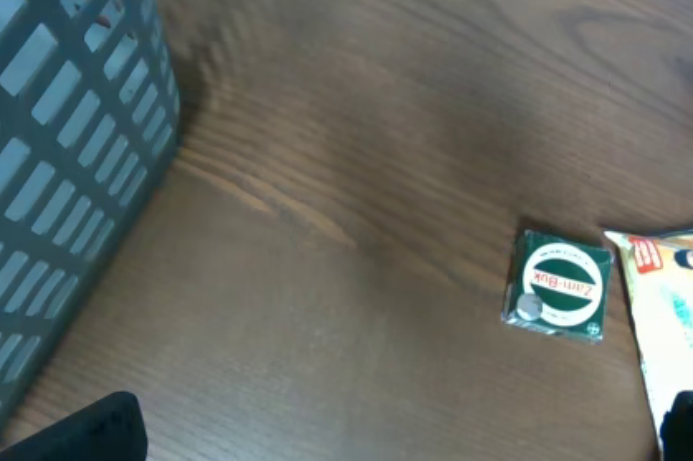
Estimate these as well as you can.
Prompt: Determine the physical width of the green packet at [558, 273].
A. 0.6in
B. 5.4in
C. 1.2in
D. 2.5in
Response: D

